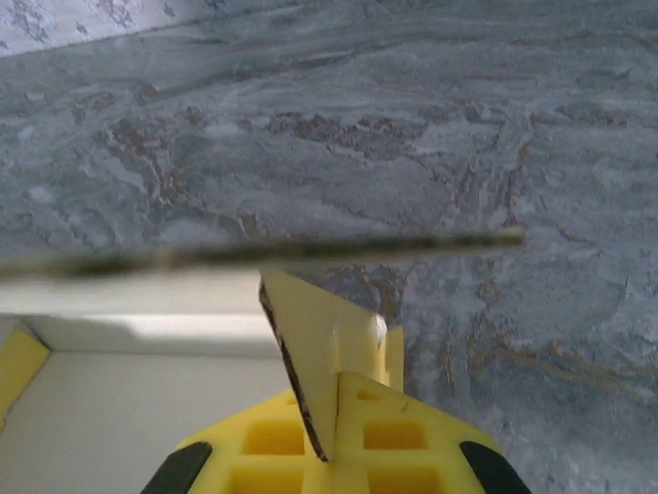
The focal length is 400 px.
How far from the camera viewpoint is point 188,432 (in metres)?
0.19

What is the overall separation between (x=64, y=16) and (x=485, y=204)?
1.715 feet

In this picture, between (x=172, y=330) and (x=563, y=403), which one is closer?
(x=563, y=403)

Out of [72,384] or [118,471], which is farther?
[72,384]

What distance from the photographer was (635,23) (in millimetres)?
293

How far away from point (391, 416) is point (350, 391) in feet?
0.04

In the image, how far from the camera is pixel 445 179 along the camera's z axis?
24.5 cm

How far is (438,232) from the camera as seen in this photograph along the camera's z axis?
0.733 feet

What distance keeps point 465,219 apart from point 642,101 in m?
0.14

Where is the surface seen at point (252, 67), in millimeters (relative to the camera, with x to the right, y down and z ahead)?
(-72, -166, 368)

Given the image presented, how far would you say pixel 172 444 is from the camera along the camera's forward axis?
0.614 ft

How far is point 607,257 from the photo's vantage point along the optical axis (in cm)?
19.5

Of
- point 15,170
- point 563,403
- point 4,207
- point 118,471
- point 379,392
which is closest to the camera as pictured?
point 379,392

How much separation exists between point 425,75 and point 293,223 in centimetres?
16.3

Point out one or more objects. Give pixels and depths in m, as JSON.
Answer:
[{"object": "paper box", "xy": [123, 412], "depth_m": 0.202}]

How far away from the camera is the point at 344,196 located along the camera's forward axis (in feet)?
0.83

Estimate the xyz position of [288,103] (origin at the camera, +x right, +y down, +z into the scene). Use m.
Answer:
(-0.034, -0.116, 0.324)

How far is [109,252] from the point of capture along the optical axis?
0.27 metres
